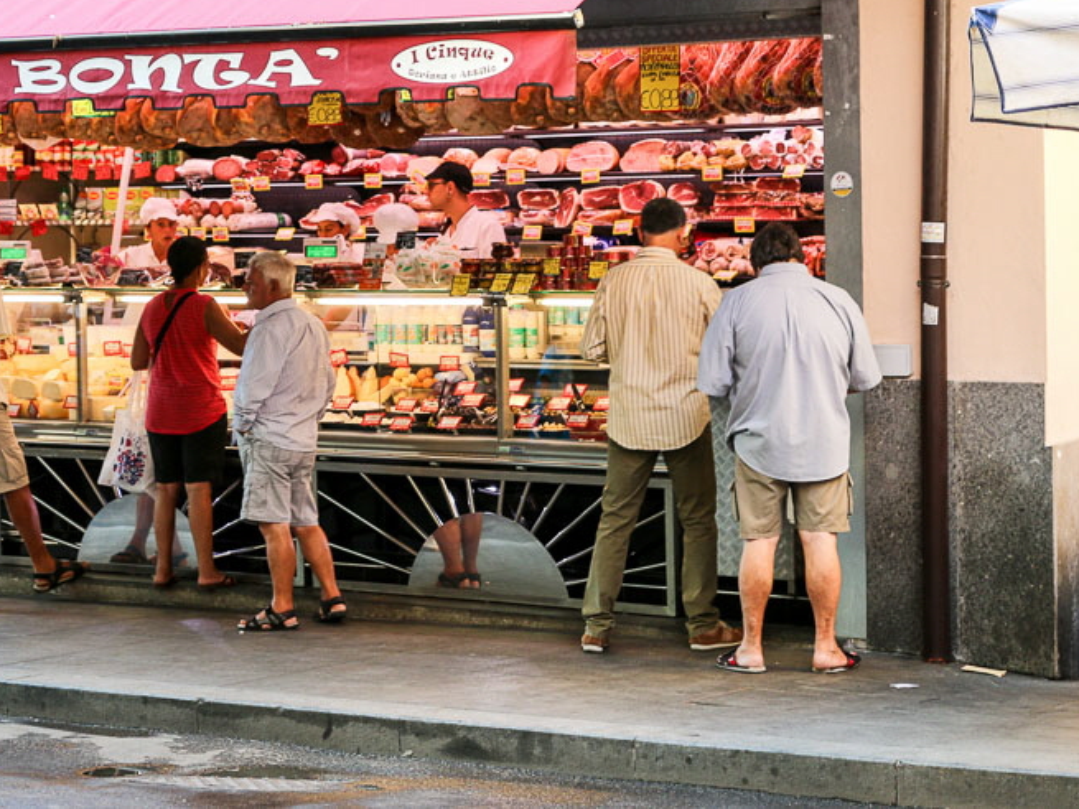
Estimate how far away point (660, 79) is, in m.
10.766
